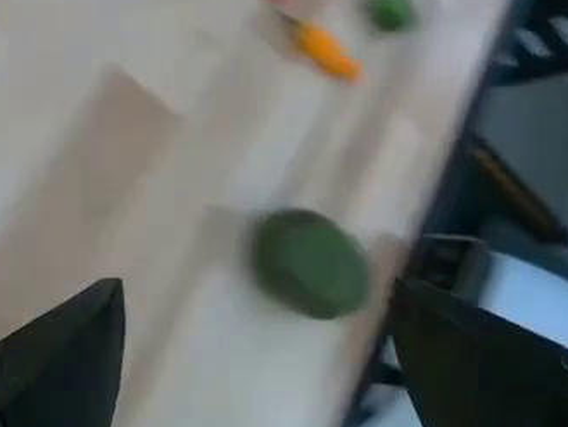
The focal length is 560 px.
farther of pixel 391,237 and pixel 522,127: Pixel 522,127.
nearer to lens (pixel 413,229 / pixel 277,135): Pixel 277,135.
pixel 451,16 compared to pixel 354,78, nearer: Pixel 354,78.
pixel 420,331 observed depth: 4 in.
Distance (pixel 413,229, pixel 420,331): 12 in.
